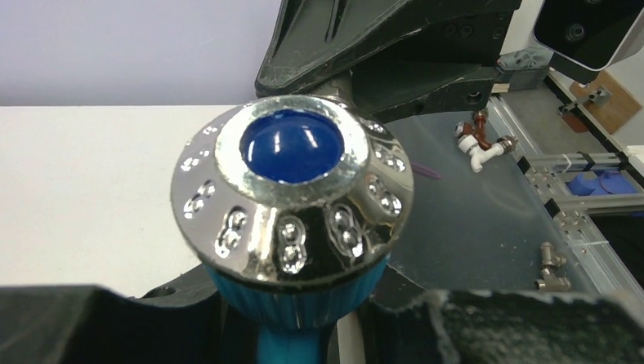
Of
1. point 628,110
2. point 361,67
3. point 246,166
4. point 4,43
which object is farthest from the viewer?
point 628,110

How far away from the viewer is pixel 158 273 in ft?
1.785

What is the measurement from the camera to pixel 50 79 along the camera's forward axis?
29.66 inches

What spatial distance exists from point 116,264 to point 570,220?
833mm

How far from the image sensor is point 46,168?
644 mm

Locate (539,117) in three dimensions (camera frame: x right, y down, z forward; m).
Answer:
(1.414, -0.422, 2.309)

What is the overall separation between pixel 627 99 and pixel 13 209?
108.10 inches

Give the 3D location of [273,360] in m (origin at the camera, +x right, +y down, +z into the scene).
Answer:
(-0.011, 0.042, 0.082)

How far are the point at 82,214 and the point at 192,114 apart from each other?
304 millimetres

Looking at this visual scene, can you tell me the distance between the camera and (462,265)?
0.620 meters

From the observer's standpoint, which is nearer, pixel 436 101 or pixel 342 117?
pixel 342 117

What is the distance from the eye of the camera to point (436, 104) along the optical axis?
0.640 feet

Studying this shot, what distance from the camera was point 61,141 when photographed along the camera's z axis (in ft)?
2.258

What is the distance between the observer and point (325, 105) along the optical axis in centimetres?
6.8

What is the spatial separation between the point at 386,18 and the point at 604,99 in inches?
105.17

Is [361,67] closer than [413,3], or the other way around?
[413,3]

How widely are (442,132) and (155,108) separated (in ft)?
2.170

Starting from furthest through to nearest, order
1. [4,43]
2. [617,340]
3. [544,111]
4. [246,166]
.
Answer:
[544,111] > [4,43] > [246,166] > [617,340]

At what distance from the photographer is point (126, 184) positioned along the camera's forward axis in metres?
0.643

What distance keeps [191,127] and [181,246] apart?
28.9 centimetres

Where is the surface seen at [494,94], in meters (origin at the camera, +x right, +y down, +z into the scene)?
(0.465, -0.238, 0.963)

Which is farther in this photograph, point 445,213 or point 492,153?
point 492,153

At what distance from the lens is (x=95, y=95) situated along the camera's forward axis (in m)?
0.798
